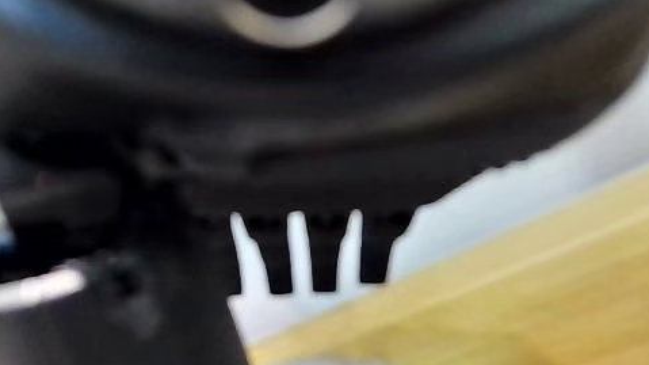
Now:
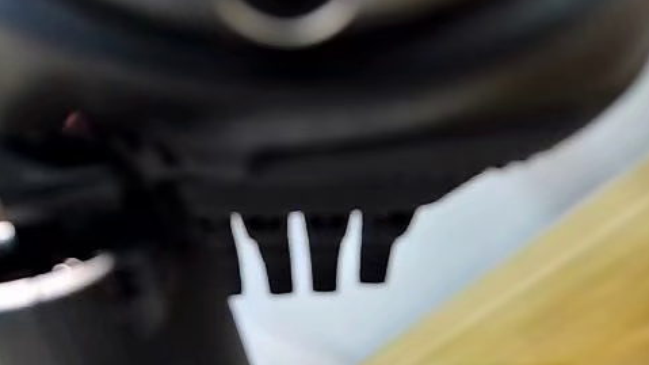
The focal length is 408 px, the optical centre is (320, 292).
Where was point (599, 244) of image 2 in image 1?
[646, 226]
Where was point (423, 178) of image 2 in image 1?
on the gripper
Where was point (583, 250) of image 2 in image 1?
[626, 229]
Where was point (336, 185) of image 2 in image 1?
on the gripper
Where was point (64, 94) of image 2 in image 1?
on the gripper
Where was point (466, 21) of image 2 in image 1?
on the gripper
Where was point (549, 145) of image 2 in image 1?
on the gripper
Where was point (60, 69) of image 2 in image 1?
on the gripper
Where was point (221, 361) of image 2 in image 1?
on the gripper
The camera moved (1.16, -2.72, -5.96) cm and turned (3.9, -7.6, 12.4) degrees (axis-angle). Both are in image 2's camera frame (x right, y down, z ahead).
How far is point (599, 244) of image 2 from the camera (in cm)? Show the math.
Same point in image 1: (646, 226)
Lens distortion: small
Corrected for the turn = (646, 226) rotated by (-3.9, 7.6, -12.4) degrees = (717, 166)
Shift in x = 717 - 599 = 118 px
Pixels from centre = 717 - 320 = 397 px
Depth = (focal length * move right - pixels from centre * move ahead) / shift = (408 * 1.16 - 397 * (-5.96)) / 118 = (473.28 - (-2366.12)) / 118 = 2839.4 / 118 = 24.1 cm
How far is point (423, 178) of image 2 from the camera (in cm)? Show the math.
Same point in image 1: it moves with the camera, so can't triangulate
Depth by eye ≈ 6.0 cm
